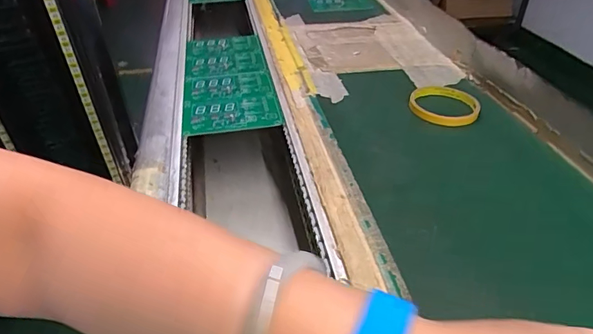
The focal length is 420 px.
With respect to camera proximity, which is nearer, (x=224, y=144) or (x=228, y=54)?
(x=224, y=144)

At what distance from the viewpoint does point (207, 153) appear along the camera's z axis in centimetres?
64.5

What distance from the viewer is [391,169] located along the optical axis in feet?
1.431

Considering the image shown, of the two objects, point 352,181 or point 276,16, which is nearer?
point 352,181

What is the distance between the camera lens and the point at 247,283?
0.200 metres

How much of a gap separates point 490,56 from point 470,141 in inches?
6.18

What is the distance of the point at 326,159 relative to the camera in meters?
0.446

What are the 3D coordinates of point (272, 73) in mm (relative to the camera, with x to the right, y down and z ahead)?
(-36, -142, 644)

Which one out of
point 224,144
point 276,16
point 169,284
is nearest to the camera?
point 169,284

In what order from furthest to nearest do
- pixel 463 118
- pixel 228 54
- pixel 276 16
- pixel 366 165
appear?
1. pixel 276 16
2. pixel 228 54
3. pixel 463 118
4. pixel 366 165

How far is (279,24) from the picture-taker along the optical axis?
2.633ft

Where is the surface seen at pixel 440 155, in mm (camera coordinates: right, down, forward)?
(154, -13, 456)

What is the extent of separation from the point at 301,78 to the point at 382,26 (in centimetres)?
28.0

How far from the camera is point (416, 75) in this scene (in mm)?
628

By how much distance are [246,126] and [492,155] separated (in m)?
0.284

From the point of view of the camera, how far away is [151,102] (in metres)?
0.554

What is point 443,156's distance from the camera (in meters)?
0.456

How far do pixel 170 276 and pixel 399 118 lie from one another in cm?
38.8

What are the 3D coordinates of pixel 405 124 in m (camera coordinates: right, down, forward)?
(0.132, -0.051, 0.516)

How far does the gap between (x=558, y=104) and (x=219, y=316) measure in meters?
0.460

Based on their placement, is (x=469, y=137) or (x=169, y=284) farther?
(x=469, y=137)

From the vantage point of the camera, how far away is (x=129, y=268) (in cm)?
21.5
